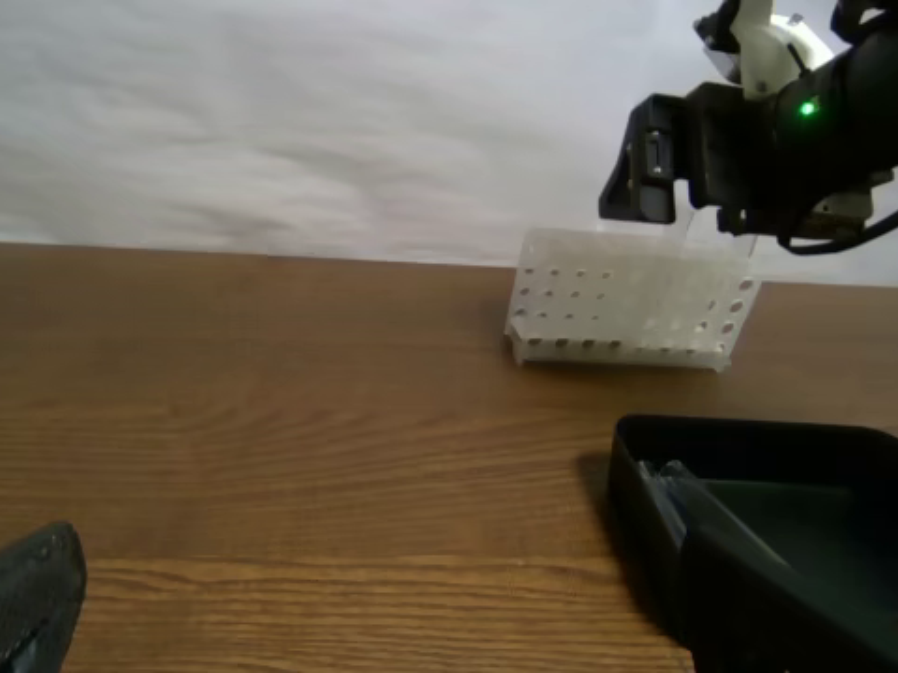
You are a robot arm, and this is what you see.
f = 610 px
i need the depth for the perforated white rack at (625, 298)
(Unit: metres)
approximately 0.466 m
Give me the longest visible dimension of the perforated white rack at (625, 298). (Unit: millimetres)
approximately 186 mm
